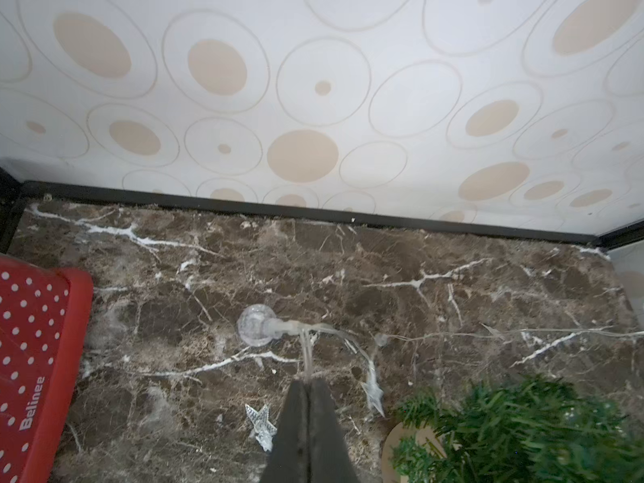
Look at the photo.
Prompt: how about the spot at (220, 389), is it farther than 0.79 meters from the camera
True or false?
Response: false

Prompt: Which is the closer of the two, the spot at (97, 25) or the spot at (329, 381)?
Response: spot at (97, 25)

Prompt: The spot at (473, 140) — depth? Measure in meters. Round it. Number only.
Response: 0.39

Prompt: Depth-wise, which is further back, the spot at (571, 412) or the spot at (248, 401)?
Response: spot at (248, 401)

